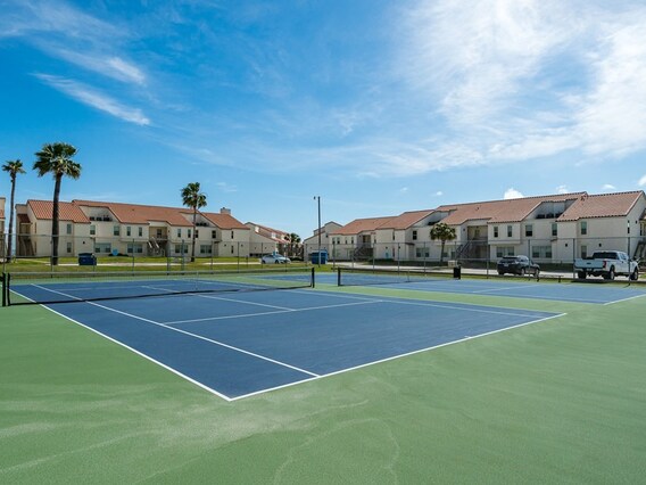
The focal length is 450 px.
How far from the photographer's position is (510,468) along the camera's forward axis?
366cm

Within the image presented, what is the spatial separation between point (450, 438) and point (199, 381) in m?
3.50

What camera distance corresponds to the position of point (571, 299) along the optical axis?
17.4 meters

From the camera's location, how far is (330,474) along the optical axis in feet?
11.8

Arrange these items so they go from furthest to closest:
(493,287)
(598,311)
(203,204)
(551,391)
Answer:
(203,204) → (493,287) → (598,311) → (551,391)

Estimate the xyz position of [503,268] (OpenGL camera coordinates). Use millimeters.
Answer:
(13999, -1993, -34730)

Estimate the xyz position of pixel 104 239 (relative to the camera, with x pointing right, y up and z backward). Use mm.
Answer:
(-32251, 405, -66590)

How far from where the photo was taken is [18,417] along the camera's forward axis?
4.84 meters

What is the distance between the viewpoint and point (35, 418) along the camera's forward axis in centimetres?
481

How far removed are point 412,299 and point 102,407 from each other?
13.5 m

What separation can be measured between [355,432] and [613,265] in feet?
102

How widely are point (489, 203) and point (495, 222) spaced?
8.31 m

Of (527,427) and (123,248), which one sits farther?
(123,248)

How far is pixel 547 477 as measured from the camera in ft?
11.5

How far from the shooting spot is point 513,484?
341 centimetres

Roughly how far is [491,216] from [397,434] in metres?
61.1

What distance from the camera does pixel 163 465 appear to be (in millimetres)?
3740

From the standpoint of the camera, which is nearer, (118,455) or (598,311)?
(118,455)

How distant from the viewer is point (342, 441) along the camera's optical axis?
422cm

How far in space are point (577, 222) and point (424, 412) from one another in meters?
53.3

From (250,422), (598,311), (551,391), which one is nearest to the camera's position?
(250,422)

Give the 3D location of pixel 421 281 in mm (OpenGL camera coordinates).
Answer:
(6206, -2478, -28249)

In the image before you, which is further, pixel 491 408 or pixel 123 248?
pixel 123 248
